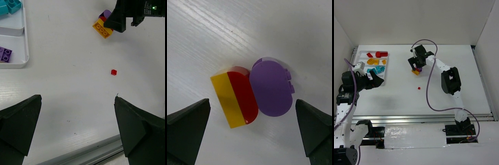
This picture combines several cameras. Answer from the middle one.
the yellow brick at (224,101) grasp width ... 1.7 cm
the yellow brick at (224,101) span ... 6.2 cm
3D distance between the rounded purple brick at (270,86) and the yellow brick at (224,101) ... 5.3 cm
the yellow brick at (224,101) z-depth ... 16.1 cm
